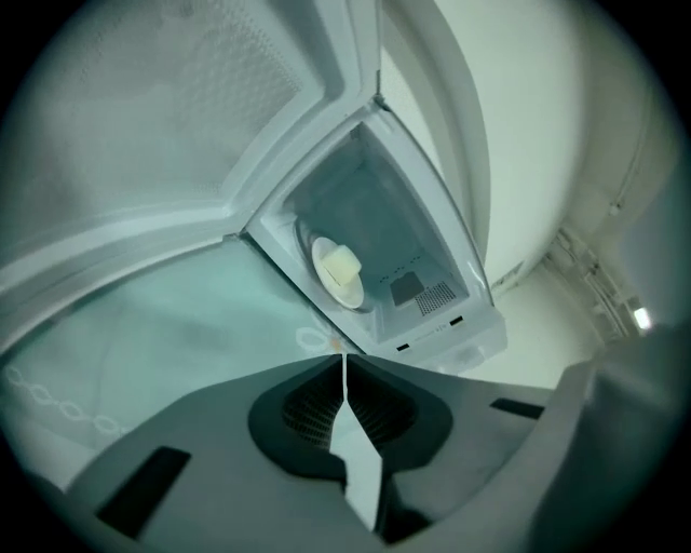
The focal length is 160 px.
The dish at pixel (351, 296) sits 255mm from the camera.
Of the spot at (407, 240) and the spot at (412, 284), the camera is farther from the spot at (407, 240).
From the viewpoint of this photo, the spot at (373, 273) is 477mm away.
The estimated depth of the spot at (421, 352) from the camera is 252mm.
The depth offset of the spot at (444, 152) relative to the spot at (217, 364) is 417mm.
